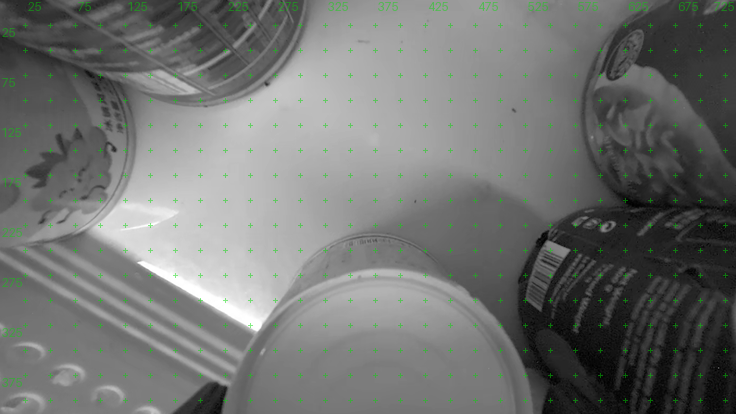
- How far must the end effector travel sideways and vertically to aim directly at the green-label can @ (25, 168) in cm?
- left 9.2 cm and up 5.4 cm
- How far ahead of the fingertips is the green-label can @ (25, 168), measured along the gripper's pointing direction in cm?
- ~2.2 cm
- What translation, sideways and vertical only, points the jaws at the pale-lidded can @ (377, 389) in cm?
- left 0.2 cm and up 1.8 cm
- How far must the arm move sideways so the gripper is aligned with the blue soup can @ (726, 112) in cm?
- right 8.1 cm
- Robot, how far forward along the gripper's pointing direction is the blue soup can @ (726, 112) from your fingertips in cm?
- ~2.3 cm
